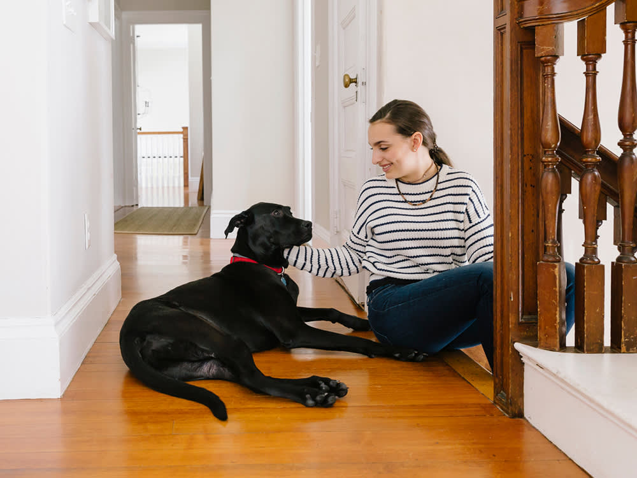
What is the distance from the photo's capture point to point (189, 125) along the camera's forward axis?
12766 mm

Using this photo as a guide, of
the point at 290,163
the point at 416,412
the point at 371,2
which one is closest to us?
the point at 416,412

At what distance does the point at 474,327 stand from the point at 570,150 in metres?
0.61

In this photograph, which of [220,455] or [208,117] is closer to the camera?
[220,455]

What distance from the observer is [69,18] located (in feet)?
6.72

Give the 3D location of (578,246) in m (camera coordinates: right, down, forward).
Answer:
(1.15, 0.03, 2.95)

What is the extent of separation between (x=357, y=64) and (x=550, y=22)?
151cm

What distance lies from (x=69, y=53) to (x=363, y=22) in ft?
4.04

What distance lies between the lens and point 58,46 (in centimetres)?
192

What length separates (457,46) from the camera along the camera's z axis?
2689mm

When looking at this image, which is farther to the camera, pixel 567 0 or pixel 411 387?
pixel 411 387

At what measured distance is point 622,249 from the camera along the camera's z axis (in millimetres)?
1502

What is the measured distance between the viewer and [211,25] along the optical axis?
17.6 feet

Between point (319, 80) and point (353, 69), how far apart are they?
1.11m

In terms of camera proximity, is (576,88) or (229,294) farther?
(576,88)

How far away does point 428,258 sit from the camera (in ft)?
6.80

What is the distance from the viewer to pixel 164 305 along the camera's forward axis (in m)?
1.90

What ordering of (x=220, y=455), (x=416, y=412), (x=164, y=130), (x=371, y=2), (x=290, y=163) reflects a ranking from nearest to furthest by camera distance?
1. (x=220, y=455)
2. (x=416, y=412)
3. (x=371, y=2)
4. (x=290, y=163)
5. (x=164, y=130)

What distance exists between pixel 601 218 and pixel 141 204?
7.29 metres

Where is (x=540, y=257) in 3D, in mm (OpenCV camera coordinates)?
(529, 45, 1584)

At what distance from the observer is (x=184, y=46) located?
1473 cm

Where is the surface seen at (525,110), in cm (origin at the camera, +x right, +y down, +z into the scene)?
(49, -30, 157)

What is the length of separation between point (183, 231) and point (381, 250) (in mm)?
3850
